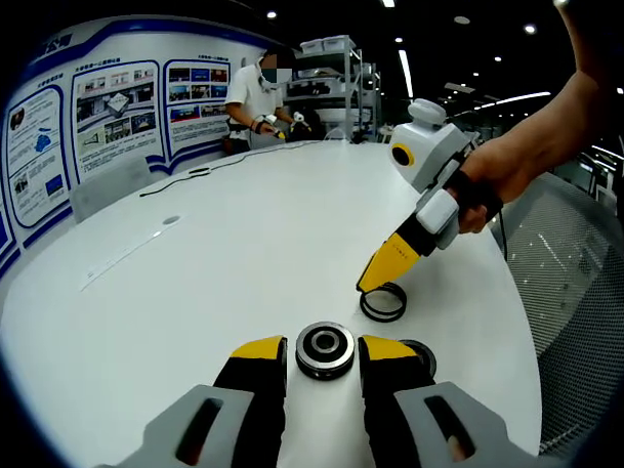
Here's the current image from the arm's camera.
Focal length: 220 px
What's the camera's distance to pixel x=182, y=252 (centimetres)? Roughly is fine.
roughly 28 cm

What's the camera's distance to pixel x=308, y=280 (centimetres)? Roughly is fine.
roughly 23 cm

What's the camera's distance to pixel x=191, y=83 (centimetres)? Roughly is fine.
roughly 163 cm

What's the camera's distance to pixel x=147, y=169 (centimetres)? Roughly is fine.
roughly 77 cm

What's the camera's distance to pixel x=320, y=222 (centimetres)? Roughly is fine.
roughly 34 cm

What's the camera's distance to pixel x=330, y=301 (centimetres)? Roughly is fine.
roughly 20 cm

